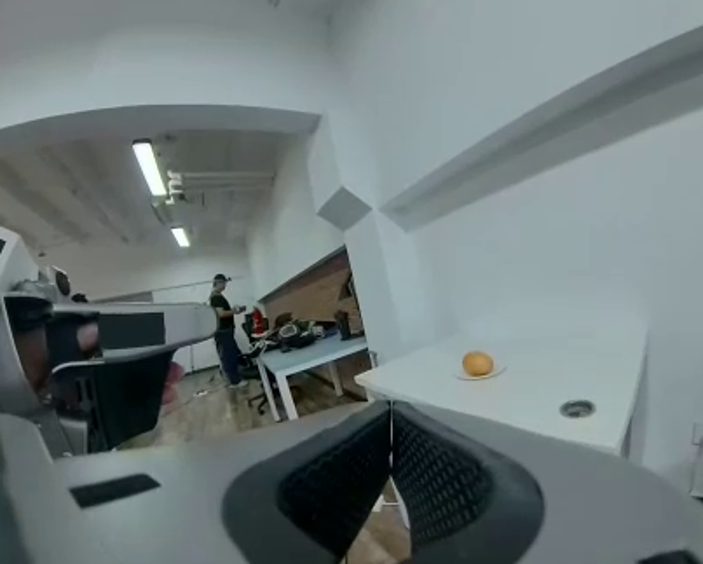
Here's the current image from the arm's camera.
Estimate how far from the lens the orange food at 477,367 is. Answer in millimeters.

620

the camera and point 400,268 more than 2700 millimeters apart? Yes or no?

No

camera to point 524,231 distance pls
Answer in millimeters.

833

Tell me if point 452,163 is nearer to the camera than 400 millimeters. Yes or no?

No

